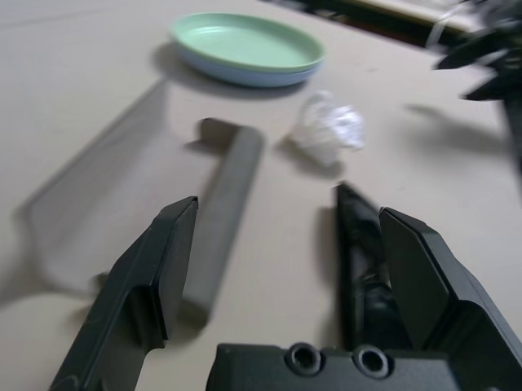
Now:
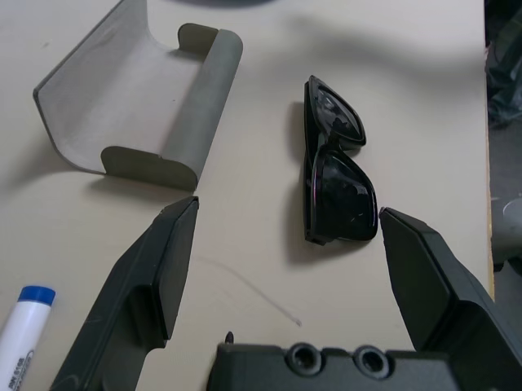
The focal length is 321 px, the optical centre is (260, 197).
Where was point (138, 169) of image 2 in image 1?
hidden
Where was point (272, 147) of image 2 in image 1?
[298, 264]
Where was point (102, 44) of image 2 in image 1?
[113, 143]
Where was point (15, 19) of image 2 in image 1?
[30, 106]
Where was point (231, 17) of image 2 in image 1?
[251, 110]
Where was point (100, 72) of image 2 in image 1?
[107, 173]
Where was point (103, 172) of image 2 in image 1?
[93, 295]
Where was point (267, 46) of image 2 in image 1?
[289, 142]
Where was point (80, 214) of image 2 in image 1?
[51, 361]
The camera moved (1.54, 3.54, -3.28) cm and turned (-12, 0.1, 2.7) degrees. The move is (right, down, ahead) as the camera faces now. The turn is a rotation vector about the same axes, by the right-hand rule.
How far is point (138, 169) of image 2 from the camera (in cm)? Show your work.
Same point in image 1: hidden, so can't triangulate
Depth by eye ≈ 19.2 cm
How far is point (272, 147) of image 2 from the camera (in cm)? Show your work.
Same point in image 1: (298, 264)
Lens distortion: small
Corrected for the turn = (298, 264) rotated by (12, -0.1, -2.7) degrees = (298, 194)
Disparity in y = 194 - 147 = 47 px
Pixels from centre = 194 - 197 = -3 px
Depth = (focal length * move down - pixels from centre * move ahead) / disparity = (321 * 3.54 - (-3) * (-3.28)) / 47 = (1136.34 - 9.84) / 47 = 1126.5 / 47 = 24.0 cm
